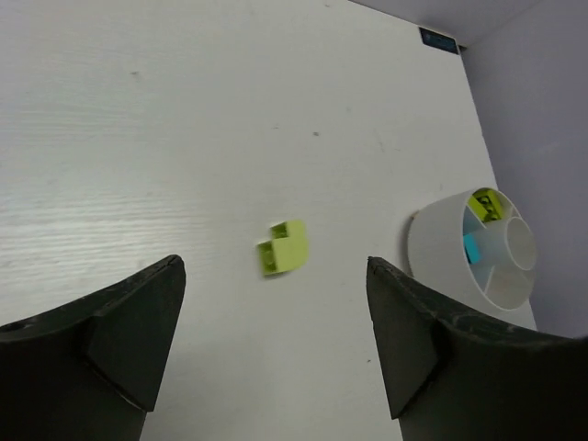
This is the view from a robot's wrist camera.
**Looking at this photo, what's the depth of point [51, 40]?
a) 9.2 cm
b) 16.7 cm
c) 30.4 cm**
c

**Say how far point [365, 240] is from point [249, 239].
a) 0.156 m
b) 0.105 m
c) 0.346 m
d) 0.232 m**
a

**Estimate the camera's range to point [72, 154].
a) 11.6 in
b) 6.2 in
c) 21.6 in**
a

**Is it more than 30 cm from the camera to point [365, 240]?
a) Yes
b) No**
a

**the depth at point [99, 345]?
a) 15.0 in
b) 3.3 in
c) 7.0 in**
b

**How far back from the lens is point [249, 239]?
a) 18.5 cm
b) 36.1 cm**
b

